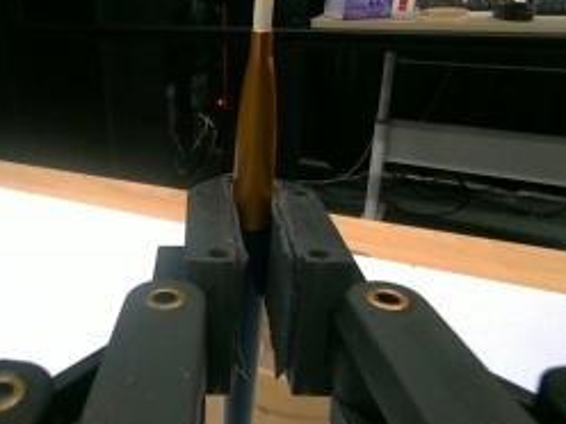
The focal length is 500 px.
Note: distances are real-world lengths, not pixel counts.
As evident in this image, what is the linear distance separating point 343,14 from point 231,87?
0.98m

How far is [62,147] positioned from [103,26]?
50.0 cm

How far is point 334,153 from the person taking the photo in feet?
6.68

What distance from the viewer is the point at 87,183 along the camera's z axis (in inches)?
23.05

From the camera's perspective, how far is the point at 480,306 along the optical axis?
0.37m

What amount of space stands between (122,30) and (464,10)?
84.9 cm

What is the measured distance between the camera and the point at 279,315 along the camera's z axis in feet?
0.29

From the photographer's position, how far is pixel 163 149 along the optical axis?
5.611ft

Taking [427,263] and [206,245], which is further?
[427,263]

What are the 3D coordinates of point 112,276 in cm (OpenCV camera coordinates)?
(-13.8, 5.3, 38.8)

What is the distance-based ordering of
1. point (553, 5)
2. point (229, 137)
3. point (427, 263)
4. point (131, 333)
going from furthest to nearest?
1. point (229, 137)
2. point (553, 5)
3. point (427, 263)
4. point (131, 333)

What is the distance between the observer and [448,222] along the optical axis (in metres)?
1.90

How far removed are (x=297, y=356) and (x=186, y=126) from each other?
6.451ft

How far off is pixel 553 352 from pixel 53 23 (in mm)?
1412

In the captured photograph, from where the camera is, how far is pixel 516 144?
1613 millimetres

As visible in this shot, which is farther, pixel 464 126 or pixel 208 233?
pixel 464 126

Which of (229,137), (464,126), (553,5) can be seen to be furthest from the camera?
(229,137)

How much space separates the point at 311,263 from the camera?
0.257 feet

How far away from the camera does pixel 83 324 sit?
33.6 cm

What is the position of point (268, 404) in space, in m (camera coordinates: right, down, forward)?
(-0.007, 0.080, 0.207)

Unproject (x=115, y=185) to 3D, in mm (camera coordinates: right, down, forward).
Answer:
(-203, -32, 578)

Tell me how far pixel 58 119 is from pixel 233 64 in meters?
0.82

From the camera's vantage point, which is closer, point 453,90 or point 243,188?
point 243,188
